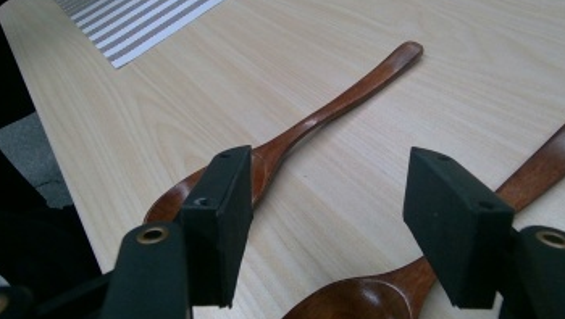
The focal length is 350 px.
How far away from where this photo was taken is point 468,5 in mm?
227

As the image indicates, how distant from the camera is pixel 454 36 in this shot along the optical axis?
214 millimetres

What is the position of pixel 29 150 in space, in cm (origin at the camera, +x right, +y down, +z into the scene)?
(-95.4, -3.4, 135.1)

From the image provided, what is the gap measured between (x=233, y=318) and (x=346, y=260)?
2.14 inches

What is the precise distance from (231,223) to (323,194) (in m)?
0.101

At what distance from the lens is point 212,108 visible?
23.4 cm

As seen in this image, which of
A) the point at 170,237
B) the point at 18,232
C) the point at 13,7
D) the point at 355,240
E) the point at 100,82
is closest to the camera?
the point at 170,237

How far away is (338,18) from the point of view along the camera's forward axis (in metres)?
0.256

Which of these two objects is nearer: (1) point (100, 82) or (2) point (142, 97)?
(2) point (142, 97)

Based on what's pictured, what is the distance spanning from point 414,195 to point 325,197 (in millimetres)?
79

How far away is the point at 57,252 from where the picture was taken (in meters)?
0.301

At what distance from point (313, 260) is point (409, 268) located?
4.2 centimetres

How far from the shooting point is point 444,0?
0.236 metres

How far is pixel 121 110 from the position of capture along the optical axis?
259 millimetres

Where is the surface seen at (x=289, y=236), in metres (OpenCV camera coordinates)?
(0.004, 0.036, 0.167)

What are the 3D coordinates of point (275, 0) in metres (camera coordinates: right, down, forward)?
(-0.006, -0.135, 0.292)

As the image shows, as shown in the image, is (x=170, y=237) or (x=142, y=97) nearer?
(x=170, y=237)

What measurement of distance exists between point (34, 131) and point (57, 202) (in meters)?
0.445

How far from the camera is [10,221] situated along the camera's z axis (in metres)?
0.322

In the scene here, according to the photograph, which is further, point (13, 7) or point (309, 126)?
point (13, 7)

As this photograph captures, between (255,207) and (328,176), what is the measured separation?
40 millimetres

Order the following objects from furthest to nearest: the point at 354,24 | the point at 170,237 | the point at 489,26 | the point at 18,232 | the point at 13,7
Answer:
the point at 13,7
the point at 18,232
the point at 354,24
the point at 489,26
the point at 170,237

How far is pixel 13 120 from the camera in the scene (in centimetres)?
116.7
